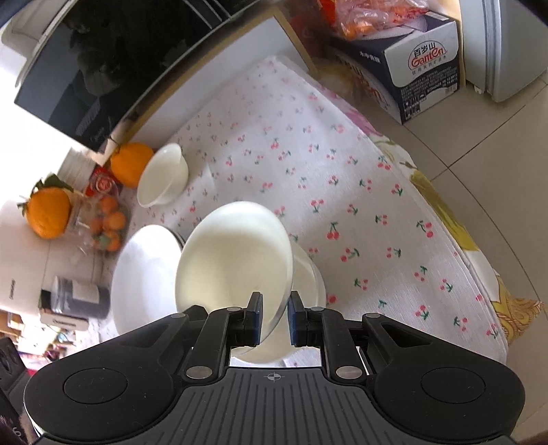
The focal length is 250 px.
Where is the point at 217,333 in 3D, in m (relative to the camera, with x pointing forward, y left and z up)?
(0.076, 0.018, -0.031)

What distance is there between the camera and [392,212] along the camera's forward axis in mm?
212

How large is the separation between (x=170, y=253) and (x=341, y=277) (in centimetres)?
21.2

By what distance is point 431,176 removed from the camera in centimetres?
48.6

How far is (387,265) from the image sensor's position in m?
0.20

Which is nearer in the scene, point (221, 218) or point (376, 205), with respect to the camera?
point (221, 218)

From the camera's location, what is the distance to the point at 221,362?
0.06 metres

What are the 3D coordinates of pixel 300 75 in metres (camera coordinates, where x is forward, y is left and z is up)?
(0.336, -0.039, 0.247)

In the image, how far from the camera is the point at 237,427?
4.0cm

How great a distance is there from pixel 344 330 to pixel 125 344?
71 millimetres

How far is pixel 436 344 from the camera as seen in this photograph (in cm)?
6.1

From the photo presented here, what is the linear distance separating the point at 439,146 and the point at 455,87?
8.36 inches

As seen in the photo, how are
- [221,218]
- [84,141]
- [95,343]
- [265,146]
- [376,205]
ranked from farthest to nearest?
1. [95,343]
2. [84,141]
3. [265,146]
4. [376,205]
5. [221,218]

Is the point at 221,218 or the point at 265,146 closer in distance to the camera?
the point at 221,218

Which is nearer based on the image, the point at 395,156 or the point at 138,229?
the point at 395,156

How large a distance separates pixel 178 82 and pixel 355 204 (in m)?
0.41

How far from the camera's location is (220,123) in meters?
0.40

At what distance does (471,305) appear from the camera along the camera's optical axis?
15.1 cm

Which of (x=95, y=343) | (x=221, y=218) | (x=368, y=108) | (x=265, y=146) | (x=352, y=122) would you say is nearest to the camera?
(x=221, y=218)

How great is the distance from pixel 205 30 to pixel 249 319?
0.44m

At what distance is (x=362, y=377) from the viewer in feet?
0.18

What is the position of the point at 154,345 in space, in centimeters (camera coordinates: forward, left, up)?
(6.5, 3.6, -3.2)

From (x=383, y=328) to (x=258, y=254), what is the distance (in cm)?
11.2
